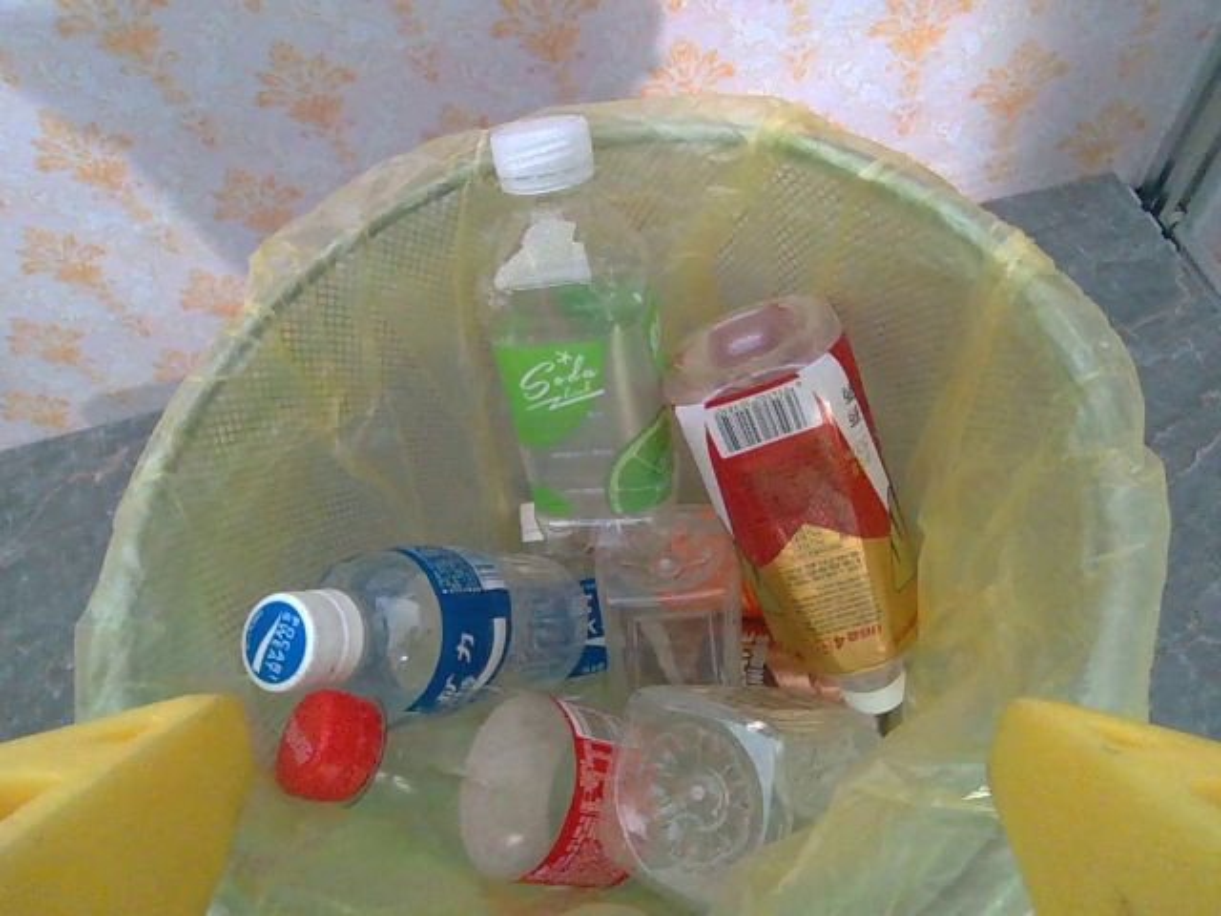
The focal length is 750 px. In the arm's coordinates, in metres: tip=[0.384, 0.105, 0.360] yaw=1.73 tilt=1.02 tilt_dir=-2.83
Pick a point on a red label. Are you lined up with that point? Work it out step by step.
Red label: pixel (575, 863)
Where the gripper would land if lowered vertically: (736, 829)
Gap right in the image ≈ -0.057 m
Gap up in the image ≈ -0.007 m
Image right, in the arm's axes = (cos(yaw), sin(yaw)) = (cos(1.73), sin(1.73)) = (-0.159, 0.987)
Image up, in the arm's axes = (-sin(yaw), cos(yaw)) = (-0.987, -0.159)
Move = gap right × image right + gap up × image up = -0.057 × (-0.159, 0.987) + (-0.007) × (-0.987, -0.159) = (0.016, -0.055) m
Target = tip + move = (0.384, 0.105) + (0.016, -0.055) = (0.400, 0.050) m
Length of the move = √(0.016² + (-0.055)²) = 0.057 m
Lined up (within 0.02 m)? 0.057 ≥ 0.02, so no
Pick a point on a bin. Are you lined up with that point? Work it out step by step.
Bin: pixel (336, 430)
Where the gripper would land if lowered vertically: (736, 829)
Gap right in the image ≈ -0.135 m
Gap up in the image ≈ 0.135 m
Image right, in the arm's axes = (cos(yaw), sin(yaw)) = (cos(1.73), sin(1.73)) = (-0.159, 0.987)
Image up, in the arm's axes = (-sin(yaw), cos(yaw)) = (-0.987, -0.159)
Move = gap right × image right + gap up × image up = -0.135 × (-0.159, 0.987) + 0.135 × (-0.987, -0.159) = (-0.112, -0.155) m
Target = tip + move = (0.384, 0.105) + (-0.112, -0.155) = (0.272, -0.050) m
Length of the move = √((-0.112)² + (-0.155)²) = 0.191 m
Lined up (within 0.02 m)? 0.191 ≥ 0.02, so no
